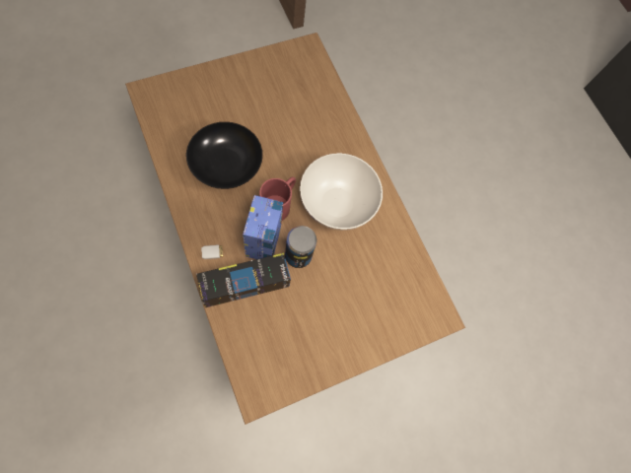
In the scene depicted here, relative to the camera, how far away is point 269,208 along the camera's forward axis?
1.055 m

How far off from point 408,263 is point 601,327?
112.9 centimetres

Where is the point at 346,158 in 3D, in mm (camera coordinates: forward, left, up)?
(1222, -77, 195)

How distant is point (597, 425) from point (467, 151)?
1.147 meters

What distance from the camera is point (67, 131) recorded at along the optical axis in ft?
6.357

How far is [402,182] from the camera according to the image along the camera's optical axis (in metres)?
2.008

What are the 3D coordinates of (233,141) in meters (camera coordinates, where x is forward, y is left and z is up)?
(1.269, 0.212, 0.245)

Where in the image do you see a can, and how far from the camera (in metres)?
(300,246), 1.073 metres

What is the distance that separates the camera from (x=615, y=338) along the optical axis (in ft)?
6.146

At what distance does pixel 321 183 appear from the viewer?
1.250m

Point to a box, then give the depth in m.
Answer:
(244,280), 1.087 m

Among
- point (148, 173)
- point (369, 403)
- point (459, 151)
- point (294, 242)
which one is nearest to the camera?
point (294, 242)

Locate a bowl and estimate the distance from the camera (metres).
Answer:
(224, 155), 1.260 metres

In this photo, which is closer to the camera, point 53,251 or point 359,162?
point 359,162

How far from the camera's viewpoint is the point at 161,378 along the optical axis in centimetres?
166.6

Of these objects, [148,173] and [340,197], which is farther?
[148,173]

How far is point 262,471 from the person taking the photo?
5.255ft

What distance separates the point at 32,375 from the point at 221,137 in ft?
3.492

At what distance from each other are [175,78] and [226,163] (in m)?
0.293

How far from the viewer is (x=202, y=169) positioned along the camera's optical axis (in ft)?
4.043
